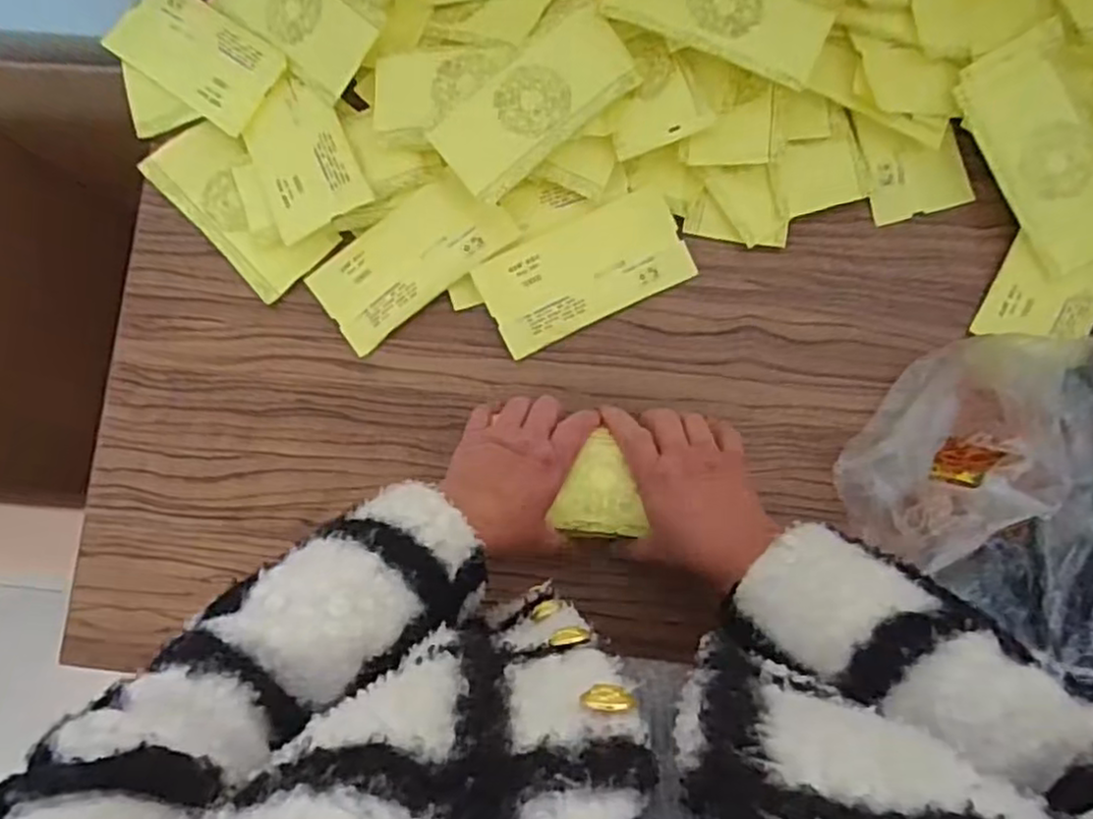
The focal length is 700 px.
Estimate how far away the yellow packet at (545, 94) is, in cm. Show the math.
Endpoints: (452, 171), (617, 34)
Physical span ≈ 17.5 cm
Span in pixels = √((617 - 452)² + (171 - 34)²) = 214 px
Depth = focal length · physical span / span in pixels = 700 · 17.5 / 214 = 57.2 cm
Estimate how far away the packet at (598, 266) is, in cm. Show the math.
Endpoints: (490, 315), (676, 226)
Physical span ≈ 17.6 cm
Span in pixels = √((676 - 490)² + (315 - 226)²) = 206 px
Depth = focal length · physical span / span in pixels = 700 · 17.6 / 206 = 59.8 cm
